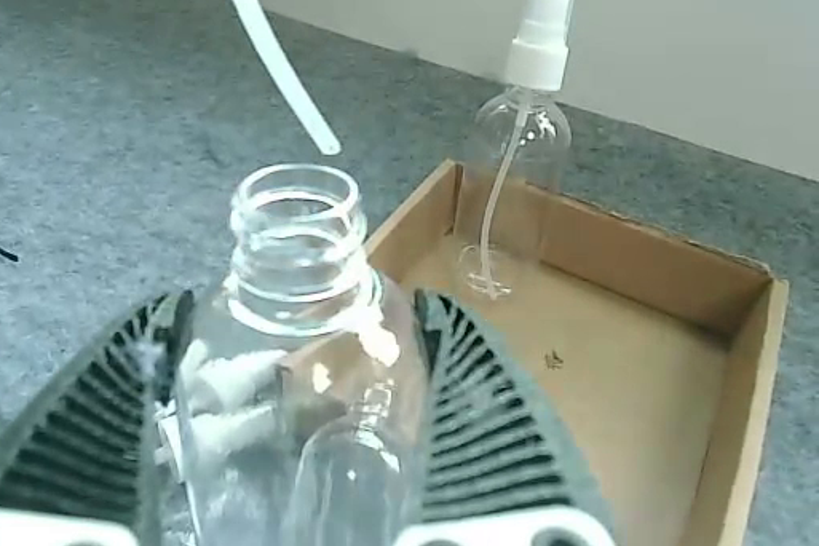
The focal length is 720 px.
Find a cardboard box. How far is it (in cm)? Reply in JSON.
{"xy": [647, 329], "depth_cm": 32.2}
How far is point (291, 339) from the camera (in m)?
0.103
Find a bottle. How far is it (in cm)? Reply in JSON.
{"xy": [519, 142], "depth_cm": 29.5}
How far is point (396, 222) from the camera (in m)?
0.318
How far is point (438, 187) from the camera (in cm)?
34.7
